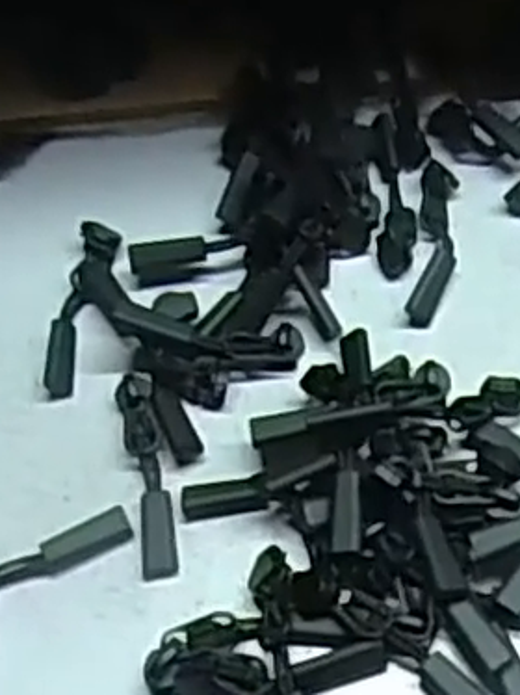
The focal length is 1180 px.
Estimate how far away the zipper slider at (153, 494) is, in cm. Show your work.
Edges: (130, 372), (163, 579)
Actual size ≈ 5.9 cm
Apparent size = √((163 - 130)² + (579 - 372)²) = 210 px
Distance from the camera = focal length × actual size / apparent size = 1180 × 5.9 / 210 = 33.2 cm
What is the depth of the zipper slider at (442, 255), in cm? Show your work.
Edges: (443, 164), (423, 328)
Actual size ≈ 5.2 cm
Apparent size = √((443 - 423)² + (328 - 164)²) = 165 px
Distance from the camera = focal length × actual size / apparent size = 1180 × 5.2 / 165 = 37.2 cm
